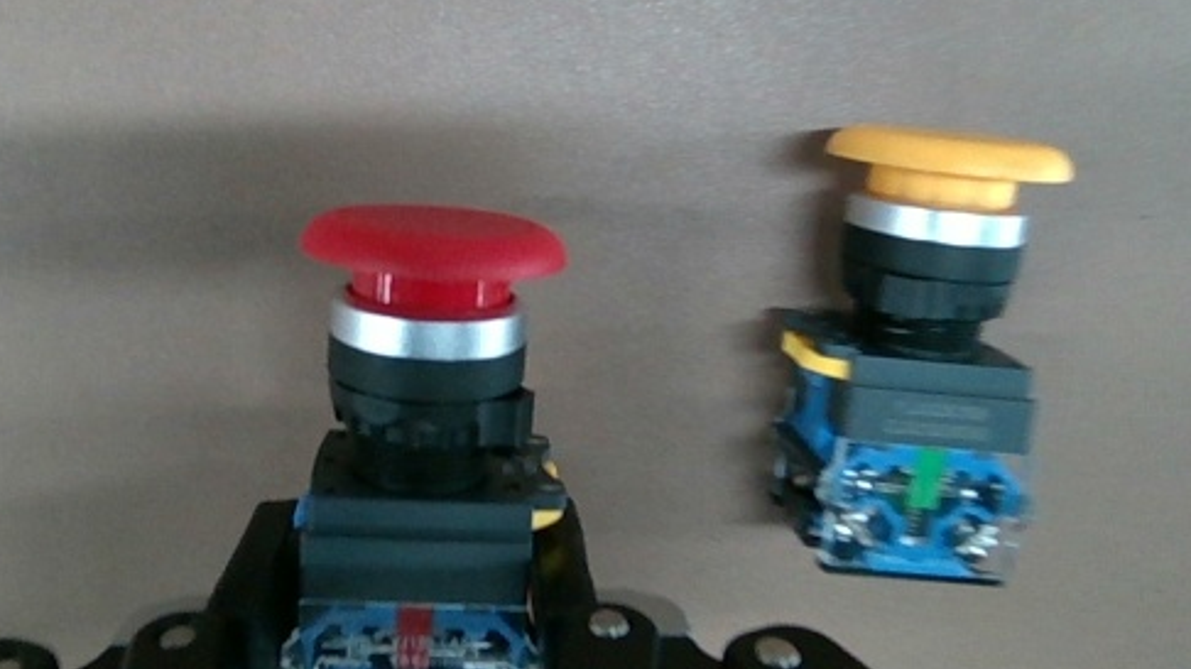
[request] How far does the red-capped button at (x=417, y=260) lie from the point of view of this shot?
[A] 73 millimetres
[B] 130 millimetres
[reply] [B]
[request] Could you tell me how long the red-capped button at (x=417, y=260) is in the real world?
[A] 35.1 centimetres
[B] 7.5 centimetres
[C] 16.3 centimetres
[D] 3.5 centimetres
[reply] [D]
